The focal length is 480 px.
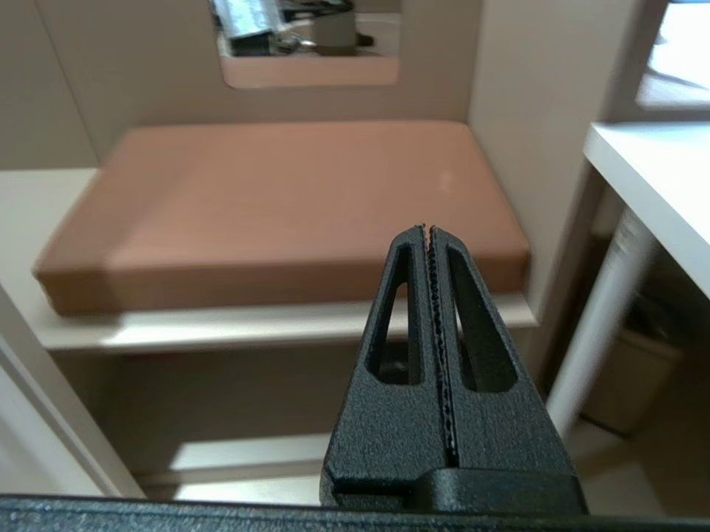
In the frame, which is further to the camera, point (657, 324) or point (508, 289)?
point (657, 324)

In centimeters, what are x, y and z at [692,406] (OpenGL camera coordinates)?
(75.3, -31.4, -101.2)

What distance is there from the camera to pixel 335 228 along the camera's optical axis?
27.36 inches

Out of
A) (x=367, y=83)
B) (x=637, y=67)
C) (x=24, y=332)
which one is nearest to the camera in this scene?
(x=637, y=67)

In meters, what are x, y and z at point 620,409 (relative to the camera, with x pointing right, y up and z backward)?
(0.538, -0.292, -0.931)

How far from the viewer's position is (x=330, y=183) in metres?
0.789

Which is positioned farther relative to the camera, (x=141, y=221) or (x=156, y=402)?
(x=156, y=402)

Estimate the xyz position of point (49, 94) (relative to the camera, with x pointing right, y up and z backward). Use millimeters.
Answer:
(-572, 323, -919)

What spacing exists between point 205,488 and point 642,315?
89.0cm

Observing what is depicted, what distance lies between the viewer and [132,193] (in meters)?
0.764

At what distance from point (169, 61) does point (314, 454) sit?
2.564ft

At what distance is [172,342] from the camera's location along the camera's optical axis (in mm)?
669

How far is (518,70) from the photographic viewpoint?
0.685 metres

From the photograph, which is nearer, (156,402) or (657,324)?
(657,324)

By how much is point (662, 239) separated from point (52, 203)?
3.181ft

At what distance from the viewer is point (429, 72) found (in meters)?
0.930

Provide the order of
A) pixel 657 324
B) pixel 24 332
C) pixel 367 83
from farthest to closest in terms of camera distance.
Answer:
pixel 367 83, pixel 657 324, pixel 24 332

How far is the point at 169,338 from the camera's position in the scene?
26.29 inches

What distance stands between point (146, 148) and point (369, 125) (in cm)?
41.7

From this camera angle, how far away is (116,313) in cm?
69.8

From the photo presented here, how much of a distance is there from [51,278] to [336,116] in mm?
589

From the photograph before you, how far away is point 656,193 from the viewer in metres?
0.383

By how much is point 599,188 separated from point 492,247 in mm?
173
